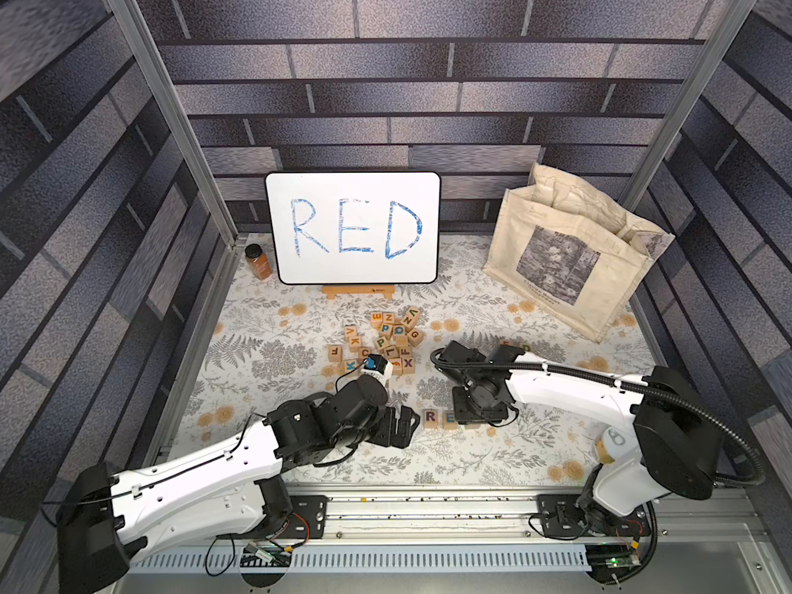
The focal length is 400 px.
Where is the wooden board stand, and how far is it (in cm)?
(388, 291), 105.8 cm
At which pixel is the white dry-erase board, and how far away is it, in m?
(331, 227), 0.984 m
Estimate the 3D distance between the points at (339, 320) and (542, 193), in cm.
61.5
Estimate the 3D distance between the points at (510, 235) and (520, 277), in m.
0.118
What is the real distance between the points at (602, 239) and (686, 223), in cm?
26.4
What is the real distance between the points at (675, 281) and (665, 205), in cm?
19.7
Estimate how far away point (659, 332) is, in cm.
104.8
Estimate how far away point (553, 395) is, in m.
0.541
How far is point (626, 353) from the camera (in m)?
0.983
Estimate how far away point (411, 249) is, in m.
1.009
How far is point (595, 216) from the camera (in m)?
0.953
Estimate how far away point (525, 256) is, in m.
0.996
